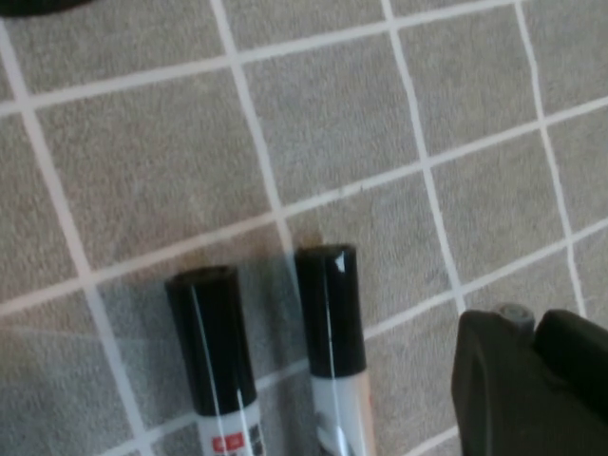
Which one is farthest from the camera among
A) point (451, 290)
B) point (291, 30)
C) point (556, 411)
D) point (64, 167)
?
point (451, 290)

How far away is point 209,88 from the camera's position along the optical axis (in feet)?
0.447

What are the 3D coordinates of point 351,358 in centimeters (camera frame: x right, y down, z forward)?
(1.3, 2.9, 13.8)

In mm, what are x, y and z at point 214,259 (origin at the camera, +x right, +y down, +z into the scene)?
(-20, 6, 138)

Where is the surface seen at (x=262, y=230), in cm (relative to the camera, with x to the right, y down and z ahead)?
(-0.9, -0.1, 14.3)

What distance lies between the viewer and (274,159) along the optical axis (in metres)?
0.144

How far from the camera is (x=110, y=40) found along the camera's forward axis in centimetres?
12.6

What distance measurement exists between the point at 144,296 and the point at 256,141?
0.151 feet

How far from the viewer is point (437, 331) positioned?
16.7 centimetres

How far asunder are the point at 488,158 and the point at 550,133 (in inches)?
1.05

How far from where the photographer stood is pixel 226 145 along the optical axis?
13.8 cm

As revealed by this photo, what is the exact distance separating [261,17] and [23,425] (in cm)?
10.7

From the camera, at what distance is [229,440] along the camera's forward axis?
12.8cm

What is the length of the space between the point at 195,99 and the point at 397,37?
6.1 cm

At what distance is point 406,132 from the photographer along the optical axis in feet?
0.526

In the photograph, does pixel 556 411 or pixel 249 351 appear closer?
pixel 556 411

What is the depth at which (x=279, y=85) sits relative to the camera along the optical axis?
14.4 cm

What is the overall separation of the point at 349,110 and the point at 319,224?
0.103ft

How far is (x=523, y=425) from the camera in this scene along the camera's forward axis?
8.0 centimetres

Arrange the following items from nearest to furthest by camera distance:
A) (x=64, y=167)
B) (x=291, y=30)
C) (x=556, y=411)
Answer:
(x=556, y=411)
(x=64, y=167)
(x=291, y=30)

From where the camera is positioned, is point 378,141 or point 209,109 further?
point 378,141

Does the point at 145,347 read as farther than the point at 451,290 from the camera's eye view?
No
